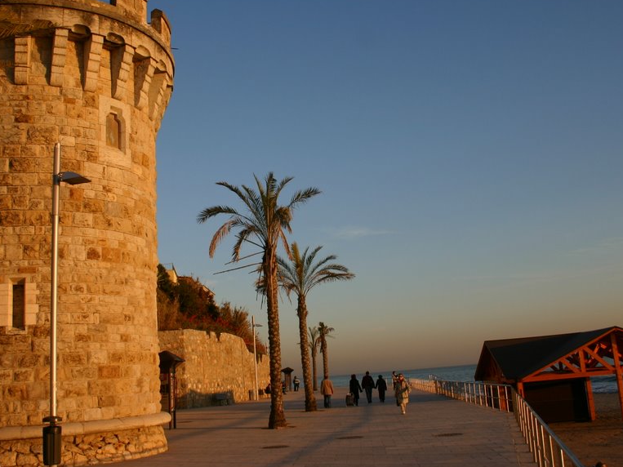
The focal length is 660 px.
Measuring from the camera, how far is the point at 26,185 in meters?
12.7

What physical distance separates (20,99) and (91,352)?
5188 mm

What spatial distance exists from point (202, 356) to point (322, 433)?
1809 centimetres

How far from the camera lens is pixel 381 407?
26.3 m

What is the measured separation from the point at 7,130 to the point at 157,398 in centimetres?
647

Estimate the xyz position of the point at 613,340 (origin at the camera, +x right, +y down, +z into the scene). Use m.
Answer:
(10.49, 3.70, 23.37)

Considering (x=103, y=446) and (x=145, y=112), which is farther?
(x=145, y=112)

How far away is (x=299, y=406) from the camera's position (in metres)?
29.4

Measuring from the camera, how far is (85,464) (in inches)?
480

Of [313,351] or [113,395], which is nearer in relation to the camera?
[113,395]

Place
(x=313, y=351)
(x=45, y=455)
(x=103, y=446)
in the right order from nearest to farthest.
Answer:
(x=45, y=455) → (x=103, y=446) → (x=313, y=351)

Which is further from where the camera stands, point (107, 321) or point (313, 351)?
point (313, 351)

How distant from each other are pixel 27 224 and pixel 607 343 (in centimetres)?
2006

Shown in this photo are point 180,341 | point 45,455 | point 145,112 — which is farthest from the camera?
point 180,341

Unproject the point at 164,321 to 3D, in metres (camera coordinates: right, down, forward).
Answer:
(-7.75, 4.62, 34.76)

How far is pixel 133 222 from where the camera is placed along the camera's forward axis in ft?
46.1

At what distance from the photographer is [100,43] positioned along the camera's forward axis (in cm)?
1341

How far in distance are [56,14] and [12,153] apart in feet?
9.54

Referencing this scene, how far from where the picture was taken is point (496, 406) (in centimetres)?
2126

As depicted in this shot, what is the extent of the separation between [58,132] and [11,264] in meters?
2.76

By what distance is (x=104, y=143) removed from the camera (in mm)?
13693

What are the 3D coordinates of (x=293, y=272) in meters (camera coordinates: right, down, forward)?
(-0.79, 1.68, 28.72)

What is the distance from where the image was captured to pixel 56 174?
11577 millimetres
